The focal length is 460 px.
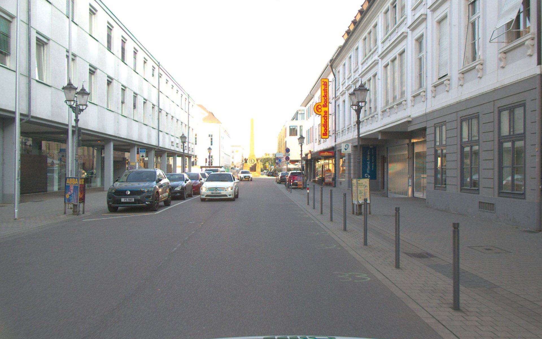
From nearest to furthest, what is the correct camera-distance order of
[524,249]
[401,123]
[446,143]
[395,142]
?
[524,249] → [446,143] → [401,123] → [395,142]

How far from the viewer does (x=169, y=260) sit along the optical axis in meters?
7.66

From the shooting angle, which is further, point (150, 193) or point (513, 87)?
point (150, 193)

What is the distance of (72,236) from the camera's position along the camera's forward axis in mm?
10799

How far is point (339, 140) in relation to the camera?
134ft

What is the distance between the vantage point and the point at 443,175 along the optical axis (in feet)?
59.0

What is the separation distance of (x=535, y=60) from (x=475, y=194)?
479cm

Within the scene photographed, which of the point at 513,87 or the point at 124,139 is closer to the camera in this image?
the point at 513,87

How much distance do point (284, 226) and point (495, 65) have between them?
796 cm

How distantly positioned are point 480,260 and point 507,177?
662cm

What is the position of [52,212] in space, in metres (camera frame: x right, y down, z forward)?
(-8.20, 1.59, 16.72)

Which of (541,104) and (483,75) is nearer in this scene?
(541,104)

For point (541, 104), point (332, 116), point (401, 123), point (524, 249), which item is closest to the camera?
point (524, 249)

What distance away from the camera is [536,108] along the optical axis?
38.6ft

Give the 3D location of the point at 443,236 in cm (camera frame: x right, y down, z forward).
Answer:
(398, 157, 1078)

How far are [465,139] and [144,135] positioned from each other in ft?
97.4

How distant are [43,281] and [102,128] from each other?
79.8 ft

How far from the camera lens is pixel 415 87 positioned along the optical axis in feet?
69.0

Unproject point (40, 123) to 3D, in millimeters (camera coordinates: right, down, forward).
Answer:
(-10958, -1933, 21232)

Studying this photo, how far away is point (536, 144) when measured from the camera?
11.7 metres

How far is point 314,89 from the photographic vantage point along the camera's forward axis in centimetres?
5649

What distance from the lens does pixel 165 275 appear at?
21.8 feet

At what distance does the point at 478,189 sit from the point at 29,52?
1888 centimetres
